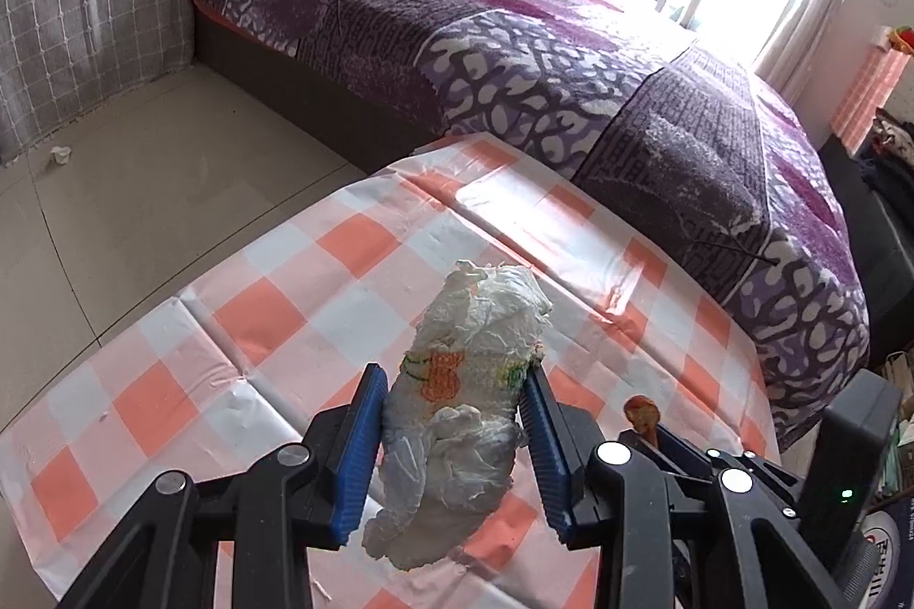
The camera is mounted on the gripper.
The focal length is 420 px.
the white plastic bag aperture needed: 1.4 in.
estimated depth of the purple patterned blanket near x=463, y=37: 21.7 in.
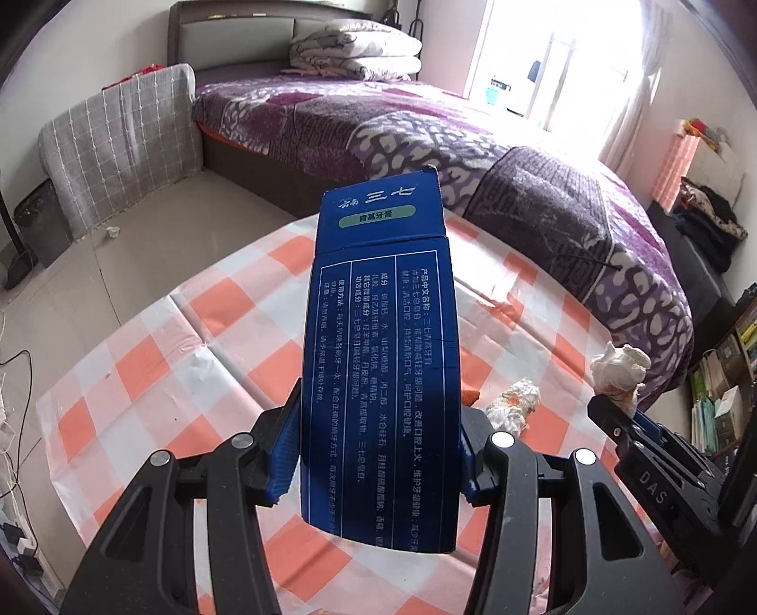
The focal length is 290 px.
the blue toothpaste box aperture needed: 2.3 in.
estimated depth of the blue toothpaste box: 3.6 in.
